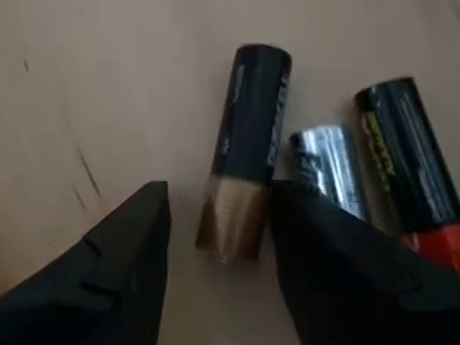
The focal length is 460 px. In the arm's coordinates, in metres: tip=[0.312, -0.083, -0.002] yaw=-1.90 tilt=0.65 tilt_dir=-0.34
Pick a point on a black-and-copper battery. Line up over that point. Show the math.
Black-and-copper battery: at (245, 168)
Where the gripper would land: (215, 201)
Gap right in the picture ≈ 0.006 m
Gap up in the picture ≈ 0.005 m
Picture right, in the arm's axes = (cos(yaw), sin(yaw)) = (cos(-1.90), sin(-1.90)) = (-0.323, -0.946)
Picture up, in the arm's axes = (-sin(yaw), cos(yaw)) = (0.946, -0.323)
Move = gap right · picture right + gap up · picture up = 0.006 · (-0.323, -0.946) + 0.005 · (0.946, -0.323) = (0.003, -0.007) m
Target = tip + move = (0.312, -0.083) + (0.003, -0.007) = (0.315, -0.090) m
Length of the move = √(0.003² + (-0.007)²) = 0.008 m
Lined up already (within 0.02 m)? 0.008 < 0.02, so yes
